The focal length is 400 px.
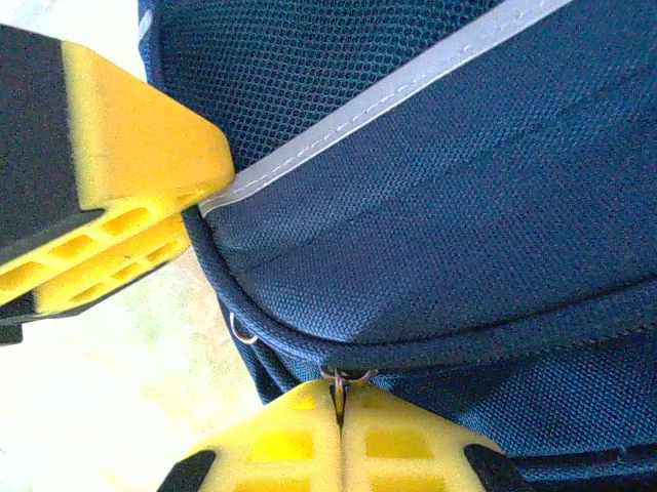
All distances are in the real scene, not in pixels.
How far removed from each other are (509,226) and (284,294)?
0.049m

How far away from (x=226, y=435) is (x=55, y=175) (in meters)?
0.056

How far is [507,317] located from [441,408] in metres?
0.030

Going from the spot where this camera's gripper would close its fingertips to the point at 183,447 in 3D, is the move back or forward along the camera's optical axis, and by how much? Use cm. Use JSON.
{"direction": "forward", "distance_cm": 11.8}

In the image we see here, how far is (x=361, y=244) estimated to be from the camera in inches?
3.42

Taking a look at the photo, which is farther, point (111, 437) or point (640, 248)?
point (111, 437)

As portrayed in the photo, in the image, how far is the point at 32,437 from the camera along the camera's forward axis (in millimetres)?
246

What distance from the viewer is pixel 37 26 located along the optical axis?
1.150ft

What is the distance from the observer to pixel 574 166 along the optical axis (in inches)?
2.80

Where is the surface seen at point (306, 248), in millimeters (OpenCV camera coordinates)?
(-6, 0, 92)

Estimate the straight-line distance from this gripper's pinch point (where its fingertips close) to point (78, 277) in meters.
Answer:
0.075

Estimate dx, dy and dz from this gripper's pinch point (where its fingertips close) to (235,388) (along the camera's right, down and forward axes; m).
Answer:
(-0.052, 0.038, 0.115)

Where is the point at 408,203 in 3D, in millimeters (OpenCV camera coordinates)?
(16, -9, 84)

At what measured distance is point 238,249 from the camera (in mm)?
97

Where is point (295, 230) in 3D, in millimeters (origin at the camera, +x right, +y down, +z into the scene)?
(-8, -4, 93)

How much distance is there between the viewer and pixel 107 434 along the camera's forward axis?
0.749 feet

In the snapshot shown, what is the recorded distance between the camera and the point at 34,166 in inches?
2.81

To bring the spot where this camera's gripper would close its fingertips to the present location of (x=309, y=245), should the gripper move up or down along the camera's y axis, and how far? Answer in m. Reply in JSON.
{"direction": "up", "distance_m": 0.037}

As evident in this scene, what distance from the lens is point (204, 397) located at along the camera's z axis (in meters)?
0.213

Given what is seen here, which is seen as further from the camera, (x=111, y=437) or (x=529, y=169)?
(x=111, y=437)

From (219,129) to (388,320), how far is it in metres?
0.063

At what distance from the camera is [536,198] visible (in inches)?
2.91

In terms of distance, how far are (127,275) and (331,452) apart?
0.285 feet

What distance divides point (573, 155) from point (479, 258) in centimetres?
2.5
